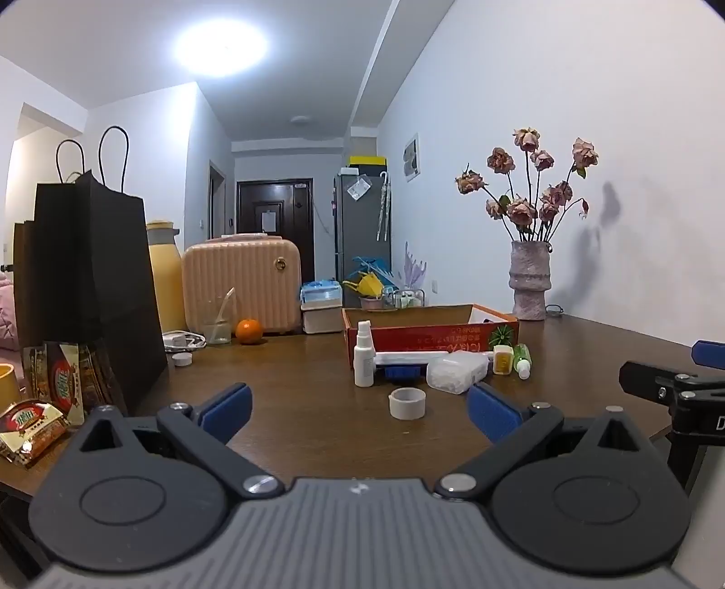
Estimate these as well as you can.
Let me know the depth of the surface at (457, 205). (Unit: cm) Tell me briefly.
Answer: In camera coordinates, the surface at (457, 205) has a depth of 184.7 cm.
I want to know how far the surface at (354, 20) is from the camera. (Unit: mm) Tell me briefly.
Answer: The camera sees the surface at (354, 20) at a depth of 1813 mm.
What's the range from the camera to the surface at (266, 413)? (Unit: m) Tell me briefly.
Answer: The z-distance from the camera to the surface at (266, 413) is 0.398 m.
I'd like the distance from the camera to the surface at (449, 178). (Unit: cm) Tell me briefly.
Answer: Seen from the camera, the surface at (449, 178) lies at a depth of 191.8 cm.
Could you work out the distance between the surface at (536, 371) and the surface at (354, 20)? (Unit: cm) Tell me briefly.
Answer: Measured in 3D, the distance from the surface at (536, 371) to the surface at (354, 20) is 254.2 cm.
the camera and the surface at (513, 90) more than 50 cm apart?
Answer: Yes.
